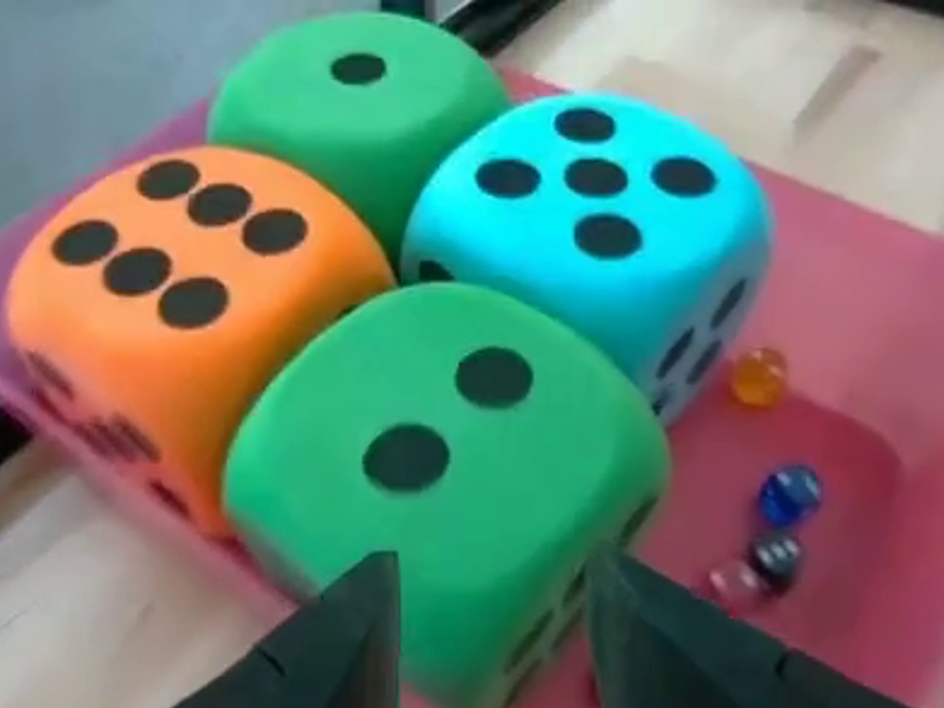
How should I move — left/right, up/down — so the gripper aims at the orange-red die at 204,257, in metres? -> Move 0.065 m to the left and 0.033 m up.
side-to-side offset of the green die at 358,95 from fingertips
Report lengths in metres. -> Roughly 0.031 m to the left for the green die at 358,95.
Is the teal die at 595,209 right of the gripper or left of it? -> For the teal die at 595,209, it's right.
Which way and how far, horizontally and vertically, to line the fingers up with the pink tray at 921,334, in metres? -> Needs 0.133 m to the right and 0.008 m up to point at the pink tray.
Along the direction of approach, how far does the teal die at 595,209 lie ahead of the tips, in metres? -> 0.110 m forward.
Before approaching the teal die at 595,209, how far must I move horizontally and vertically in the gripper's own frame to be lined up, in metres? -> The alignment correction needed for the teal die at 595,209 in gripper coordinates is 0.032 m to the right and 0.043 m up.
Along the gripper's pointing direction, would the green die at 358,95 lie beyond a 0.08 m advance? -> yes
